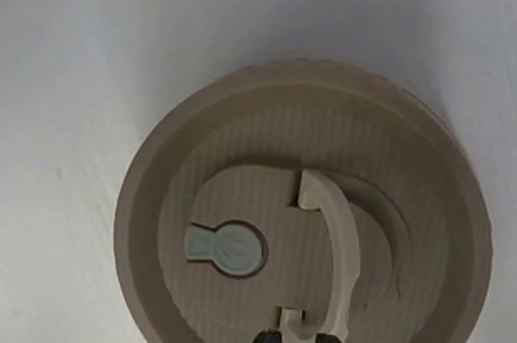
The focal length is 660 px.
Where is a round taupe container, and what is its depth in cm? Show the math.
Position in the image: (224, 160)
Edge pixels: (115, 220), (489, 236)
Size in the image = √((489 − 115)² + (236 − 220)²) = 374 px
Physical size ≈ 11.2 cm
Depth = focal length × physical size / size in the image = 660 × 11.2 / 374 = 19.8 cm
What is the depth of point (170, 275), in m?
0.206
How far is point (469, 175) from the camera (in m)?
0.188
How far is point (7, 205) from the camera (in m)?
0.268
